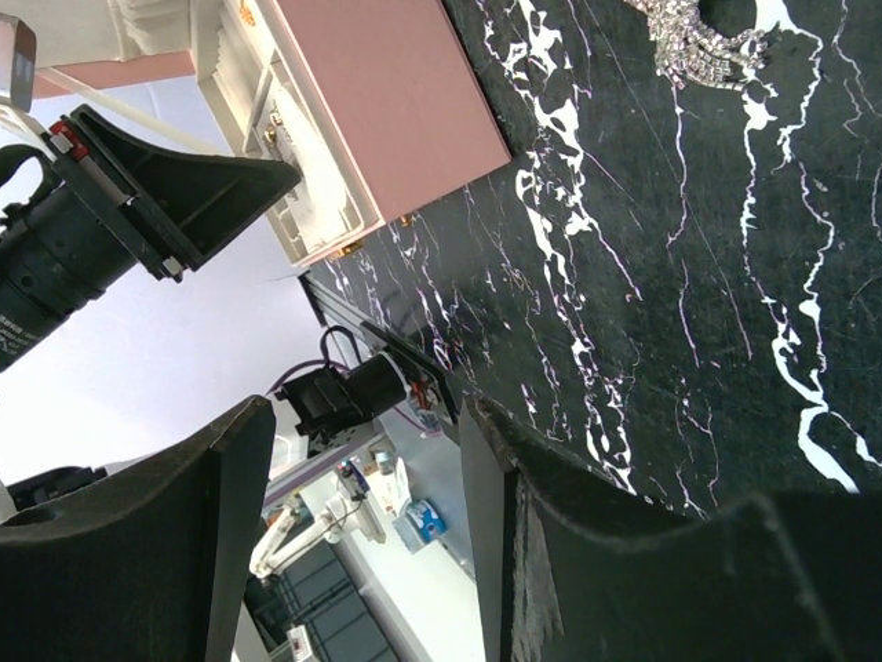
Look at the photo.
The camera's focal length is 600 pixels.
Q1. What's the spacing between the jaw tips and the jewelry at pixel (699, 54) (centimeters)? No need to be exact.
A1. about 16 cm

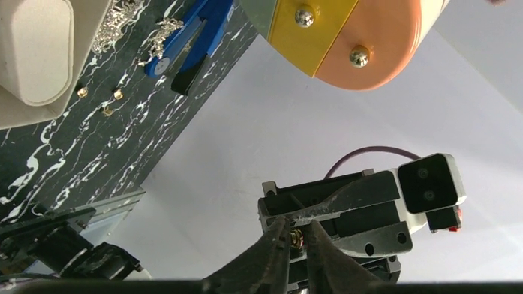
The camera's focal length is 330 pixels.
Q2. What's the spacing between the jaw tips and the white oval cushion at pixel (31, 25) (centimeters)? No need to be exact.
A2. about 15 cm

